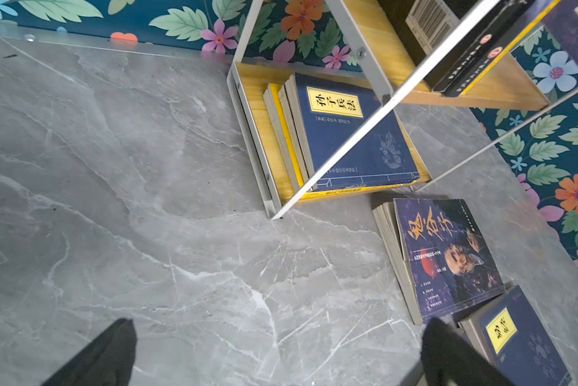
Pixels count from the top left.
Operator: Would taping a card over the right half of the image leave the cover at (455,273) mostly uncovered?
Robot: no
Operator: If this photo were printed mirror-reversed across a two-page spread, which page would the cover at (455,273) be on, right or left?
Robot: left
